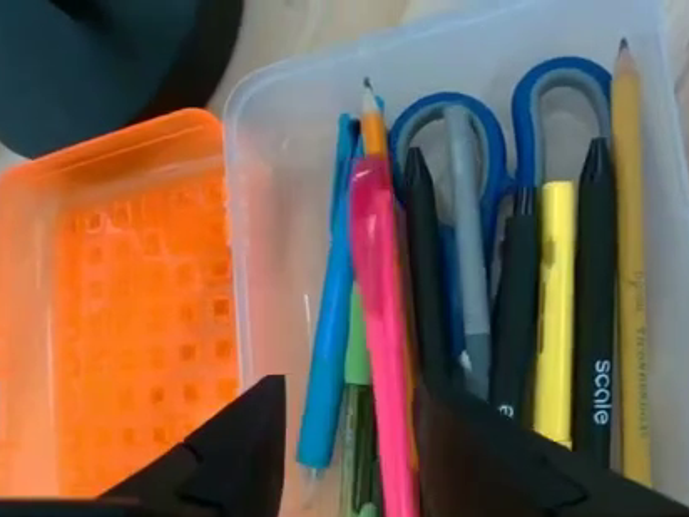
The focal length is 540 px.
sideways offset of the yellow pencil @ (627, 77) from fingertips = Right: 81 millimetres
end-effector offset to the yellow marker @ (557, 191) = Right: 64 millimetres; up: 33 millimetres; forward: 63 millimetres
the yellow pencil @ (627, 77) depth = 151 millimetres
